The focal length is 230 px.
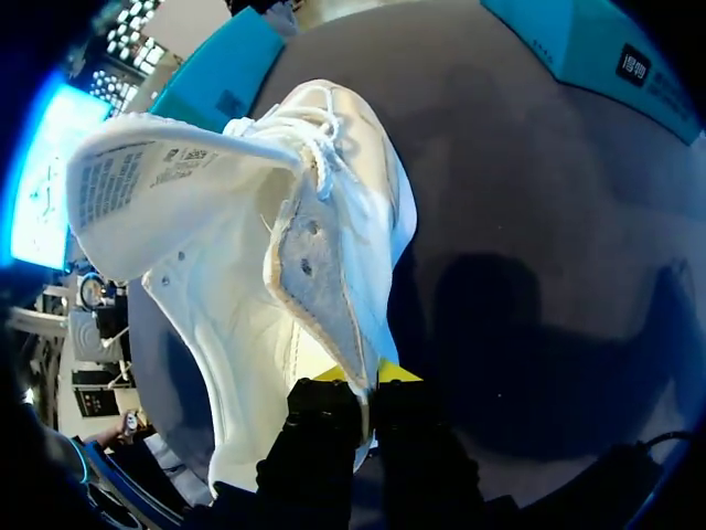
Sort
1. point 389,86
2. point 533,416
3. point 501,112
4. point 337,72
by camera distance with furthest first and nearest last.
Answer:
1. point 337,72
2. point 389,86
3. point 501,112
4. point 533,416

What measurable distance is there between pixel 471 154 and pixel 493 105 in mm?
65

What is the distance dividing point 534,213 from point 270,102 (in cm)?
34.1

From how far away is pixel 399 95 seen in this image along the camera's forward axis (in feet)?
0.568

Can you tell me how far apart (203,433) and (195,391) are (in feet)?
0.259

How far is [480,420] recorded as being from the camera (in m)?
0.122

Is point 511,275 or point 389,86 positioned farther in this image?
point 389,86

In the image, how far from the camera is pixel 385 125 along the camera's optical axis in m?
0.174

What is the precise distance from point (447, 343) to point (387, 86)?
9.38 inches

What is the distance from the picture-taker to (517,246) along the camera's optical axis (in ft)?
0.425

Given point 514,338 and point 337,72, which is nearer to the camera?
point 514,338

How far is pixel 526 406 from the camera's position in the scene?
112mm

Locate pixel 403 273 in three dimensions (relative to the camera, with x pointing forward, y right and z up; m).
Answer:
(0.155, 0.023, -0.001)

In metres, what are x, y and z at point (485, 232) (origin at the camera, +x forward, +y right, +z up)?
(0.138, 0.078, 0.026)

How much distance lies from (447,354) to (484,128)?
0.174m

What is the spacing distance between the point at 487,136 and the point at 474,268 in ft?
0.352

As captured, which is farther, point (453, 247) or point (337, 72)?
point (337, 72)

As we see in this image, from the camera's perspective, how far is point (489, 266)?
13.6cm

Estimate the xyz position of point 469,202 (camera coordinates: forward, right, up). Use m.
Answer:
(0.144, 0.069, 0.047)

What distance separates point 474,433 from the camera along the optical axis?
0.122 meters

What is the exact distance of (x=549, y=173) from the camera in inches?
4.85

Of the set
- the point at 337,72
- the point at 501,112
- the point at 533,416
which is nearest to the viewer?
the point at 533,416

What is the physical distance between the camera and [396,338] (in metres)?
0.150
